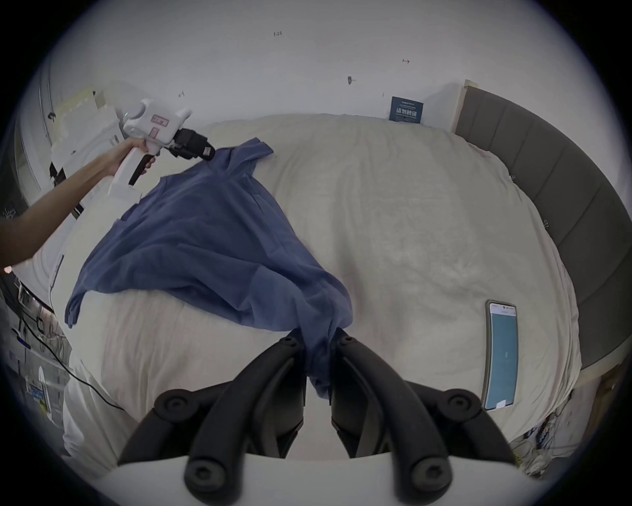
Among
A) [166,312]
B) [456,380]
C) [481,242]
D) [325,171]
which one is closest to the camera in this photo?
[456,380]

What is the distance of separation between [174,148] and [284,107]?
76.0cm

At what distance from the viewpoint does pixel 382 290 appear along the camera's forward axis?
0.22 metres

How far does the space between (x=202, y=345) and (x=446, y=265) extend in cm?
35.1

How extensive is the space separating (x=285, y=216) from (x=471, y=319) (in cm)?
32.1

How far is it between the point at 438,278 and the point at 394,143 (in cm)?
44.1

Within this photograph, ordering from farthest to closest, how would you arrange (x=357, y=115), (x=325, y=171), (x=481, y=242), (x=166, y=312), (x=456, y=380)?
1. (x=357, y=115)
2. (x=325, y=171)
3. (x=481, y=242)
4. (x=166, y=312)
5. (x=456, y=380)

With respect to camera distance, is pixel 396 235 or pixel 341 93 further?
pixel 341 93

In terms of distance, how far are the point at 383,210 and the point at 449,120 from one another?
0.99 metres

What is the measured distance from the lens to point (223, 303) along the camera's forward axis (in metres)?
0.21

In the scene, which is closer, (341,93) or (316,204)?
(316,204)

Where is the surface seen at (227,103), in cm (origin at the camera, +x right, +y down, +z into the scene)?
(-49.4, -83.9, 74.7)

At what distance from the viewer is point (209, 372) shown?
0.546 feet

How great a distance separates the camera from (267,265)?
0.765ft

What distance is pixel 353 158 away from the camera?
40.5 cm

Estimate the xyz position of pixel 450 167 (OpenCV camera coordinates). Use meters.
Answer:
(0.372, -0.236, 0.393)

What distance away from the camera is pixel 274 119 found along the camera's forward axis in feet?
2.32

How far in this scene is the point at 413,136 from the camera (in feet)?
1.72

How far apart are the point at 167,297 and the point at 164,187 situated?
0.30m

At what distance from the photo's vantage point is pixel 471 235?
263 millimetres

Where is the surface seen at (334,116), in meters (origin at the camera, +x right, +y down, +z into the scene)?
(0.084, -0.624, 0.705)

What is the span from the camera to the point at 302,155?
0.42m
